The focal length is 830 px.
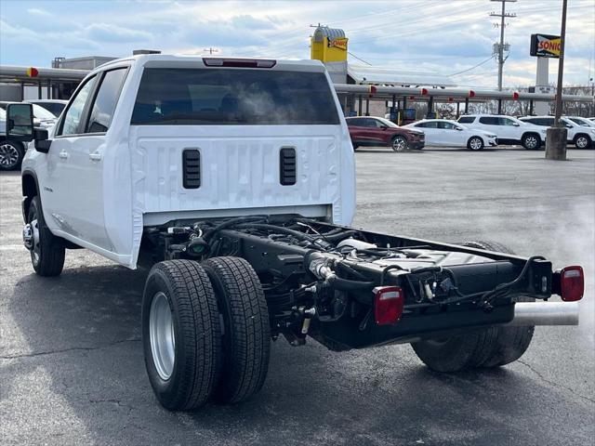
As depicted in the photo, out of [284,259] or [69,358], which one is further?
[69,358]

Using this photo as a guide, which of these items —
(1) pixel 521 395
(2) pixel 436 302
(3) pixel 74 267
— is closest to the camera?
(2) pixel 436 302

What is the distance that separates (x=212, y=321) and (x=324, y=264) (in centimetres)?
69

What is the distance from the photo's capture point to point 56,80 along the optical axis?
3912cm

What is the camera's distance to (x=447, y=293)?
420 cm

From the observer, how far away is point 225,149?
638 centimetres

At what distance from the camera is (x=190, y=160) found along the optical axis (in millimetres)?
6230

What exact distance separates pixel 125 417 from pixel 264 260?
129 cm

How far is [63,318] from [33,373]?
1.42m

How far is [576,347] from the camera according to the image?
6.25 metres

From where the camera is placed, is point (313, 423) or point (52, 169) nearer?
point (313, 423)

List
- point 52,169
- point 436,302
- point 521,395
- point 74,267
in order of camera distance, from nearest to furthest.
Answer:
point 436,302
point 521,395
point 52,169
point 74,267

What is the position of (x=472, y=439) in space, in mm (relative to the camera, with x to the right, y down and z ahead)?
(948, 1169, 4512)

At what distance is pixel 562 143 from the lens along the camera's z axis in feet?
98.2

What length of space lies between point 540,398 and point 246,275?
2.03m

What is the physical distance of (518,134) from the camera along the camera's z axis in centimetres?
3894

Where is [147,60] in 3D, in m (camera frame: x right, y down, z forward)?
(-1.11, -1.20, 6.19)

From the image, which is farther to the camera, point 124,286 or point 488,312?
point 124,286

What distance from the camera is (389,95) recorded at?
50.8m

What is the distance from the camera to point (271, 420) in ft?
15.4

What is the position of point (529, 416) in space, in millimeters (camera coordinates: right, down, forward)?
(1350, 1128, 4855)

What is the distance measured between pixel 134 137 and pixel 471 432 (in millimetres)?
3118

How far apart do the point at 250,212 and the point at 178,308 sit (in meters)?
2.11
